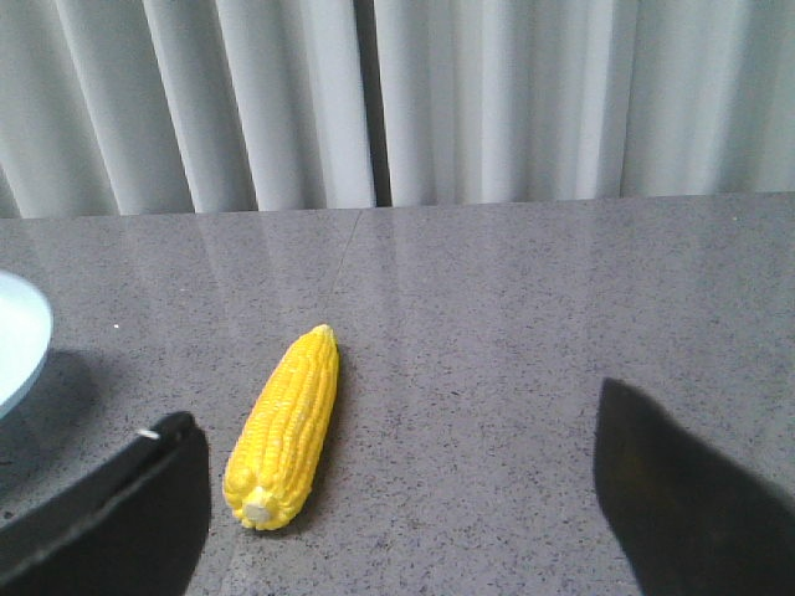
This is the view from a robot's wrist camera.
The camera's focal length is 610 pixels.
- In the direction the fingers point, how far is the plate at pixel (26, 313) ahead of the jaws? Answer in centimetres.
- Roughly 30.6 cm.
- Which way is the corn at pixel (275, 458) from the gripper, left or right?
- Confirmed: left.
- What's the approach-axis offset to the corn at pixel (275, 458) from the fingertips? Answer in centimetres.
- 18.9 cm in the pointing direction.
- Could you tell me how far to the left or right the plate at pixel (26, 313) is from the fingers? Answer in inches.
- Roughly 10.5 in to the left.
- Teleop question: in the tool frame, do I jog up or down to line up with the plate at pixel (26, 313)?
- Go down.
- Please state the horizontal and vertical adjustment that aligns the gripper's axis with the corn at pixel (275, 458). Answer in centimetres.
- Move 7.1 cm to the left and 14.2 cm down.
